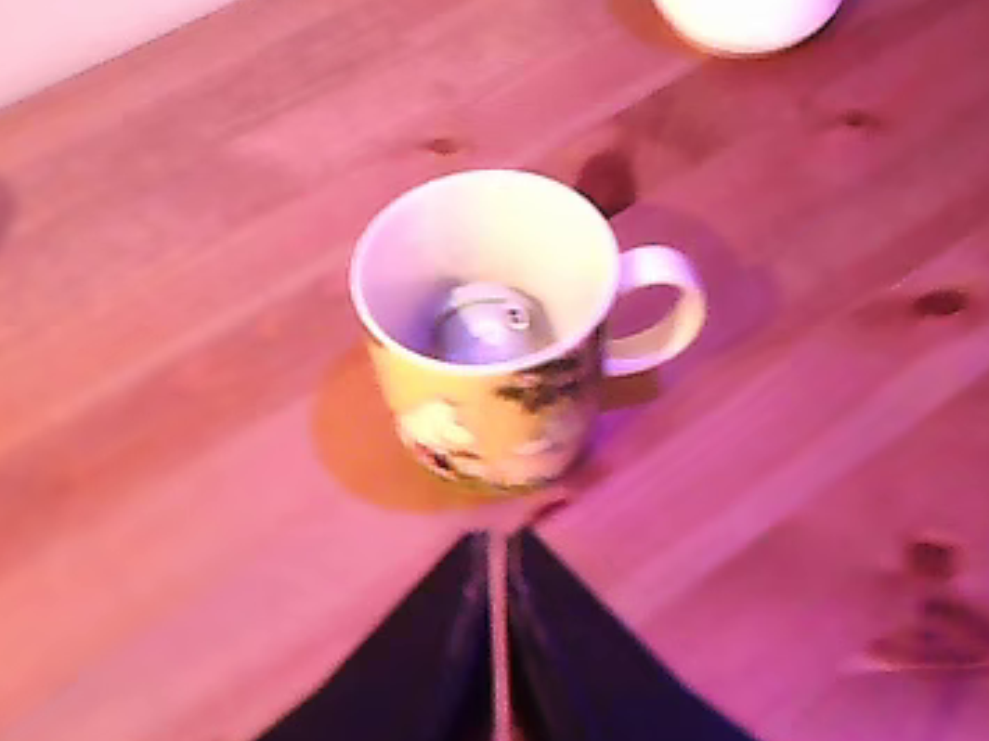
Width across the cup, please. Report lengths in centimetres.

9.0

Report the depth value at the cup. Report lengths in centimetres.

37.9

Determine the distance from the table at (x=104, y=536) to the silvery coffee capsule at (x=488, y=324). Report lengths in centimetres.

14.4

How far into the scene is the silvery coffee capsule, counting from the camera? Report lengths in centimetres.

42.1

